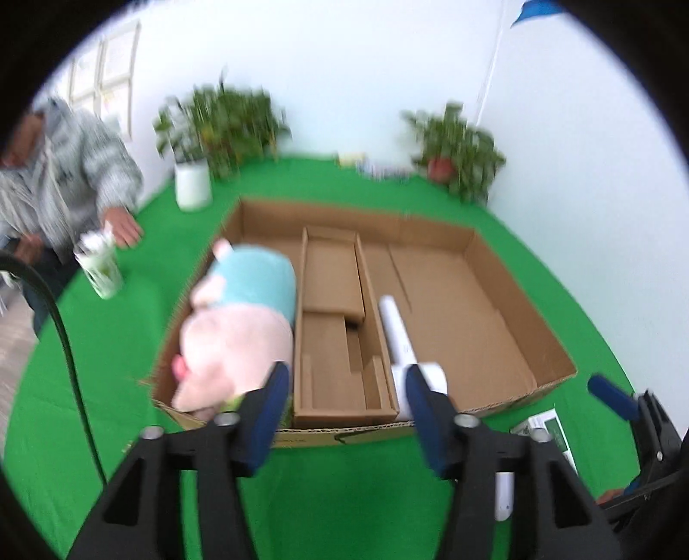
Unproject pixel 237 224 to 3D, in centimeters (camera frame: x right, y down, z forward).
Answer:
(-17.8, -12.5, 39.3)

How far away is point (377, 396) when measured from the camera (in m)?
0.211

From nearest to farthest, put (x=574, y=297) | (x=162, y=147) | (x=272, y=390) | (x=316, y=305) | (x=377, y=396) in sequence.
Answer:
(x=272, y=390)
(x=377, y=396)
(x=316, y=305)
(x=574, y=297)
(x=162, y=147)

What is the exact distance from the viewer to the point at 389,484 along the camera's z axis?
0.204 meters

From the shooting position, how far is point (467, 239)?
20.08 inches

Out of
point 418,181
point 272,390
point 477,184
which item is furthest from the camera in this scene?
point 418,181

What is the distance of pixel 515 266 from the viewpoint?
23.98 inches

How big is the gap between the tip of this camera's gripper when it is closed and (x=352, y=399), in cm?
11.3

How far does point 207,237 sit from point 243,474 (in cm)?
48.0

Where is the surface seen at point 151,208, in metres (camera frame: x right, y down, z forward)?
(-0.497, -0.236, 0.512)

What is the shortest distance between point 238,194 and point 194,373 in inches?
23.47

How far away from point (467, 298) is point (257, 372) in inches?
14.90

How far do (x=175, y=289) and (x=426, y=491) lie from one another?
1.344 feet

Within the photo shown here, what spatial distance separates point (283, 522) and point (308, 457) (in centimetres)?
7.0

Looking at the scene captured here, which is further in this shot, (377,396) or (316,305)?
(316,305)

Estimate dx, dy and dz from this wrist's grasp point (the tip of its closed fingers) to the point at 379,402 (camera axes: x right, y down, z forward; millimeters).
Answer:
(27, 48, 74)

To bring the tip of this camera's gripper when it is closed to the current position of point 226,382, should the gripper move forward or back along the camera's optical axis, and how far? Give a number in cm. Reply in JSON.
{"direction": "forward", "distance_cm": 3.5}

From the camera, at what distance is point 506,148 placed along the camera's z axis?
81.9 centimetres

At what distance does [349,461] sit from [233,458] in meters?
0.193

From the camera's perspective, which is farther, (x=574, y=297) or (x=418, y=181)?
(x=418, y=181)

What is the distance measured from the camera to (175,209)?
1.699ft

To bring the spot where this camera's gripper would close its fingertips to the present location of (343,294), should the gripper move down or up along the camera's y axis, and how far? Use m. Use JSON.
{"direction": "up", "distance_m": 0.042}

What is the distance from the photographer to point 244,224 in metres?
0.431

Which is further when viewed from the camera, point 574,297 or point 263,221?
point 574,297

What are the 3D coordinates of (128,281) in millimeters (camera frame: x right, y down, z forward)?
(-353, -31, 322)

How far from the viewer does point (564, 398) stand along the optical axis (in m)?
0.304

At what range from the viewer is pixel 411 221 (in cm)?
47.4
